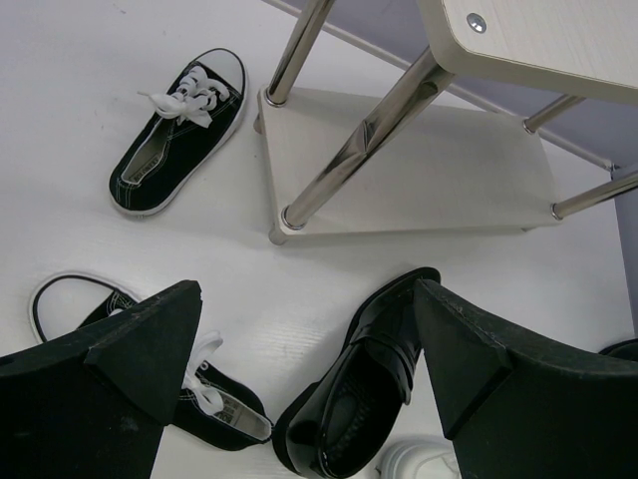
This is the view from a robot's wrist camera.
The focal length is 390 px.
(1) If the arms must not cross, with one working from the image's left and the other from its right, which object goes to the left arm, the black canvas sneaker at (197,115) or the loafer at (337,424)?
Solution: The black canvas sneaker
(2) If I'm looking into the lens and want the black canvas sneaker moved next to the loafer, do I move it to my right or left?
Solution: Left
